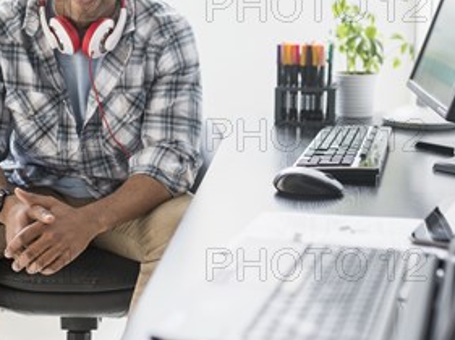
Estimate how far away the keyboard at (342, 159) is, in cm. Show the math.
Opposite edges: (295, 161), (386, 161)
Physical size ~ 15.7 cm
Size in pixels = 386 - 295 = 91 px
Focal length ~ 890 px
Depth = focal length * physical size / size in pixels = 890 * 15.7 / 91 = 153.5 cm
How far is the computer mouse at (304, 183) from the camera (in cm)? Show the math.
Opposite edges: (273, 182), (343, 186)
Physical size ~ 10.1 cm
Size in pixels = sqrt((343 - 273)**2 + (186 - 182)**2) = 70 px
Depth = focal length * physical size / size in pixels = 890 * 10.1 / 70 = 128.4 cm
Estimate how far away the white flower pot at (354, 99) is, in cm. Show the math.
Opposite edges: (356, 71), (356, 120)
Physical size ~ 11.1 cm
Size in pixels = 120 - 71 = 49 px
Depth = focal length * physical size / size in pixels = 890 * 11.1 / 49 = 201.6 cm
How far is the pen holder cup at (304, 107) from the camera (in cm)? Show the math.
Opposite edges: (274, 106), (336, 106)
Physical size ~ 13.4 cm
Size in pixels = 336 - 274 = 62 px
Depth = focal length * physical size / size in pixels = 890 * 13.4 / 62 = 192.4 cm
